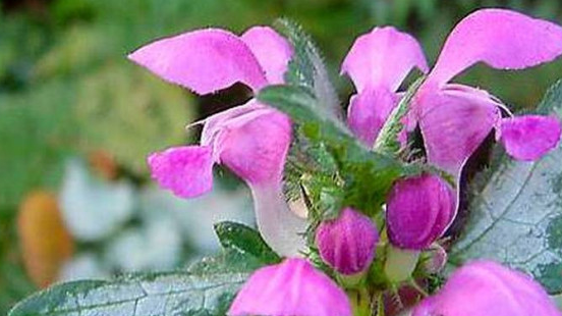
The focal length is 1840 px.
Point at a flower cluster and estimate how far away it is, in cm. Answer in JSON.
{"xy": [375, 232], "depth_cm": 17.8}
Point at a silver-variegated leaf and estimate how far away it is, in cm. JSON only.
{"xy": [531, 202], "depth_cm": 19.8}
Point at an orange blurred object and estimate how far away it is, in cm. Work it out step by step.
Pixel: (43, 237)
Edge pixels: (38, 190), (48, 284)
Apparent size = √((48 - 38)² + (284 - 190)²) = 95 px
Actual size ≈ 2.0 cm
Depth = focal length × actual size / apparent size = 1840 × 2.0 / 95 = 38.7 cm
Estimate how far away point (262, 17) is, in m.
0.429
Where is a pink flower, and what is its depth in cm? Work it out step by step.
Pixel: (233, 126)
Edge pixels: (199, 31), (280, 253)
Apparent size = √((280 - 199)² + (253 - 31)²) = 236 px
Actual size ≈ 2.4 cm
Depth = focal length × actual size / apparent size = 1840 × 2.4 / 236 = 18.7 cm
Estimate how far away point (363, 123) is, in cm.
18.8
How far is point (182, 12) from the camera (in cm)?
42.3
